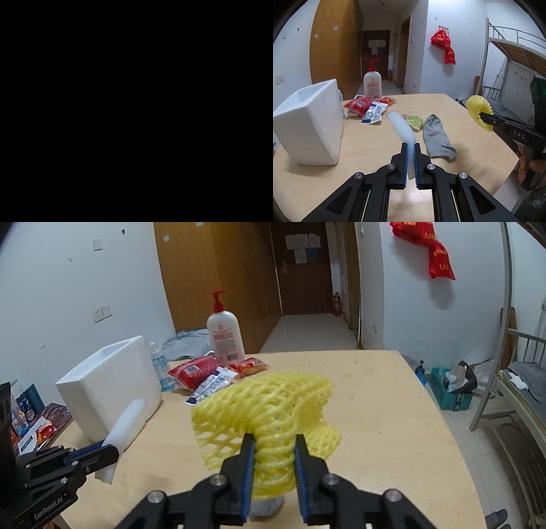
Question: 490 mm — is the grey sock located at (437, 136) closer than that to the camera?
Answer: yes

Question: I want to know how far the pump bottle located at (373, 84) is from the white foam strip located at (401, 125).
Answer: roughly 351 mm

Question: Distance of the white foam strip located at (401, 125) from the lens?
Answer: roughly 144 mm

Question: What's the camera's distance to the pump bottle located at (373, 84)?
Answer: roughly 419 mm

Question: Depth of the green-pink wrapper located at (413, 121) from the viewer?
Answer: roughly 331 mm

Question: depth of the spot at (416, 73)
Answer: roughly 1742 mm

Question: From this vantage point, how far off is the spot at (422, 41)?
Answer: roughly 1341 mm

